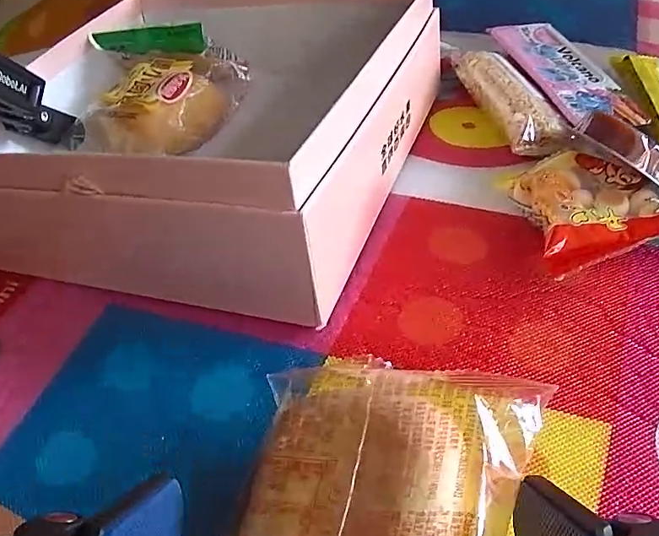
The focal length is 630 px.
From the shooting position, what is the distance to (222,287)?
0.230 meters

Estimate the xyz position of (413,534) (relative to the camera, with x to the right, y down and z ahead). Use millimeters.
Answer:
(19, 61, 134)

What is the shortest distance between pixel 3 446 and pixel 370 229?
0.555ft

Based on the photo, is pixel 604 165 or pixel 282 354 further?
pixel 604 165

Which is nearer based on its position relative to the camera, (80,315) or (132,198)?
(132,198)

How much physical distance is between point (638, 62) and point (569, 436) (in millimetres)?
253

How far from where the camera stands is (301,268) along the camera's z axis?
21.1 cm

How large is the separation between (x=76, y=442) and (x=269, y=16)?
26.6 centimetres

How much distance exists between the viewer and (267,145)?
12.94 inches

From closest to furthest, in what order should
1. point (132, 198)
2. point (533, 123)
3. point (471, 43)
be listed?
point (132, 198)
point (533, 123)
point (471, 43)

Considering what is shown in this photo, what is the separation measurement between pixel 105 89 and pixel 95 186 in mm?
164

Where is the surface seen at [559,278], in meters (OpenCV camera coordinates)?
(0.089, 0.003, 0.235)

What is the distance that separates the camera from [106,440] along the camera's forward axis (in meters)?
0.203

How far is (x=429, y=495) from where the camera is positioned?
0.140m

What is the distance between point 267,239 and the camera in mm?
206

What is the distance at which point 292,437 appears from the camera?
0.160m

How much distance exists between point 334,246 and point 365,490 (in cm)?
10.3

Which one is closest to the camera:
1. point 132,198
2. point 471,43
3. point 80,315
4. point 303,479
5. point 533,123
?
point 303,479

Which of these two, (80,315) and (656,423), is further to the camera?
(80,315)

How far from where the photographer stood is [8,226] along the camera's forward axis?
0.254 m

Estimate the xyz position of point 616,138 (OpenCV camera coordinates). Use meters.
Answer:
(0.121, -0.058, 0.245)

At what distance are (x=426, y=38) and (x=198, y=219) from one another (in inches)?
6.70

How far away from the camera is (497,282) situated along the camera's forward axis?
0.781 feet
